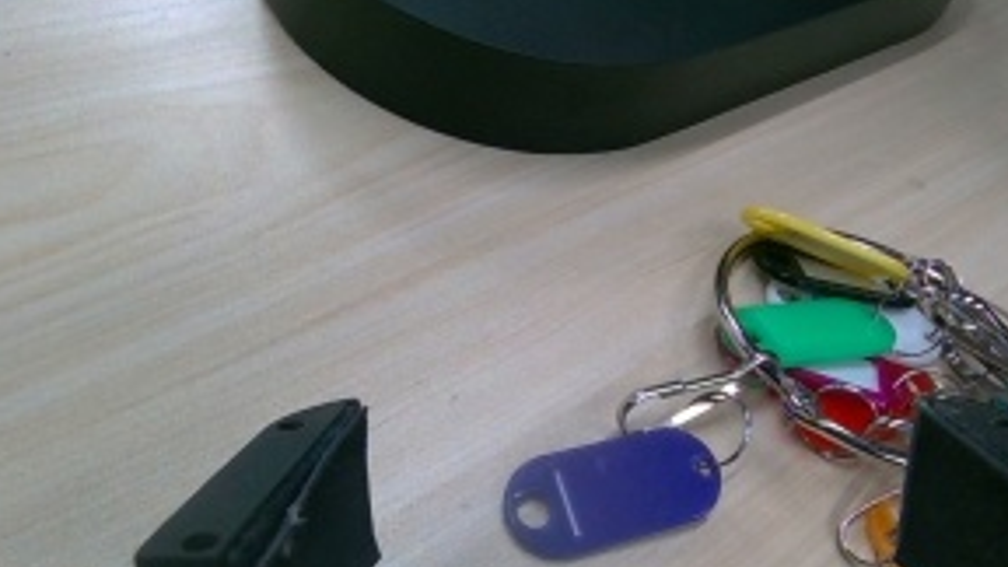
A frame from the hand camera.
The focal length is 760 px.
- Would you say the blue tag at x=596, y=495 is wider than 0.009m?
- yes
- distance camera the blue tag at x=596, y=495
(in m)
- 0.154m
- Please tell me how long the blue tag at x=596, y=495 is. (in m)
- 0.048m
